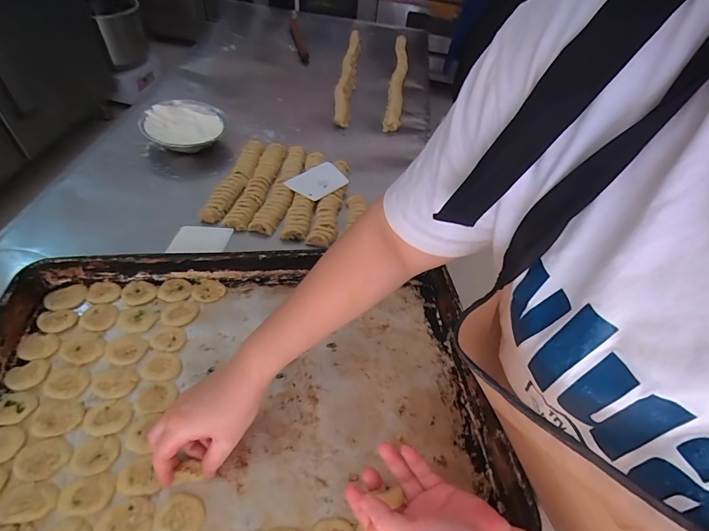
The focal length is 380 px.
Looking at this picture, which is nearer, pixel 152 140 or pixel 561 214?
pixel 561 214

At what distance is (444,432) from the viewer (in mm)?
467

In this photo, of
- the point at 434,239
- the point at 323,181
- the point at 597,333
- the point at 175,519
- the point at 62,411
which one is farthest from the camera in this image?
the point at 323,181

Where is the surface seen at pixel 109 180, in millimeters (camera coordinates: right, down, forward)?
(-522, -182, 804)

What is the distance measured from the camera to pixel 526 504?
39.3 cm

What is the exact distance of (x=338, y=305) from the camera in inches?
16.14

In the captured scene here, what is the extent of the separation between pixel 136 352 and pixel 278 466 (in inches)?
9.37

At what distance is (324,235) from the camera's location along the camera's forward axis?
0.742 metres

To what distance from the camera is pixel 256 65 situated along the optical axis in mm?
1261

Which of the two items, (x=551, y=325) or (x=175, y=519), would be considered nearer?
(x=551, y=325)

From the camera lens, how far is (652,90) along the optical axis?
0.177 m

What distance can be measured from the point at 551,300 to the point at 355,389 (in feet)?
1.036

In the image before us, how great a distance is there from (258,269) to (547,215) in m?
0.443

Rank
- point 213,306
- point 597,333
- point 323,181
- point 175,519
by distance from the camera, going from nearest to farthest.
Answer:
1. point 597,333
2. point 175,519
3. point 213,306
4. point 323,181

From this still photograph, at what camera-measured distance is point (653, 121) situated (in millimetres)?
177

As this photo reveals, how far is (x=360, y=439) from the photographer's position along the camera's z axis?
0.453 m

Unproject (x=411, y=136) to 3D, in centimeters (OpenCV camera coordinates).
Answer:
(15.7, -35.6, 104.3)

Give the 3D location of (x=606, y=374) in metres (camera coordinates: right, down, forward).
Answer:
(0.141, 0.061, 0.212)

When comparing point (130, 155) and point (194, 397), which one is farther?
point (130, 155)

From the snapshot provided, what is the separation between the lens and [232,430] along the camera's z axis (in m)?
0.383

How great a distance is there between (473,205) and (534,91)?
0.079m

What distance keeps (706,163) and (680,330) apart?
0.250 feet

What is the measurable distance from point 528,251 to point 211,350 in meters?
0.422
